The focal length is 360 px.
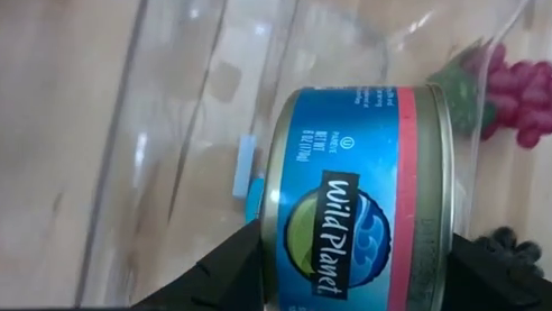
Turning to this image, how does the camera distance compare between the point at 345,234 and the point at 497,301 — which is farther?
the point at 345,234

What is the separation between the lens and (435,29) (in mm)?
283

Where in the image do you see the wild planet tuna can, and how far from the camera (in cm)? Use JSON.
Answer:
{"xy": [359, 216], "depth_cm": 8.0}

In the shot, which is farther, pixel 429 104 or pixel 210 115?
pixel 210 115

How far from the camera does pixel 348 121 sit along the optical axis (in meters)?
0.090

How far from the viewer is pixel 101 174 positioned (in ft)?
0.674

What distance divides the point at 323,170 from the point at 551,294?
0.165ft

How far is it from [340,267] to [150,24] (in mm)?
190

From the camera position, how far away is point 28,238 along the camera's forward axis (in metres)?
0.194

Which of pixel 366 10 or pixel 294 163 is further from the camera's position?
pixel 366 10

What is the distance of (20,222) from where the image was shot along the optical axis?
19.3 cm

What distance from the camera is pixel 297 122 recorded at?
93 mm

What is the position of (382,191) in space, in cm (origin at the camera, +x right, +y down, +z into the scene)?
(2.4, 0.8, 8.0)

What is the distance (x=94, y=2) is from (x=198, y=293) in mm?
200

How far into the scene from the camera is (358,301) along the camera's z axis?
8.3 cm

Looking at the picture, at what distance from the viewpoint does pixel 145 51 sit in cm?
21.6

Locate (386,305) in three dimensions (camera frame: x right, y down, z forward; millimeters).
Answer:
(26, 35, 82)

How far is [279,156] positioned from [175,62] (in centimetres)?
15.3
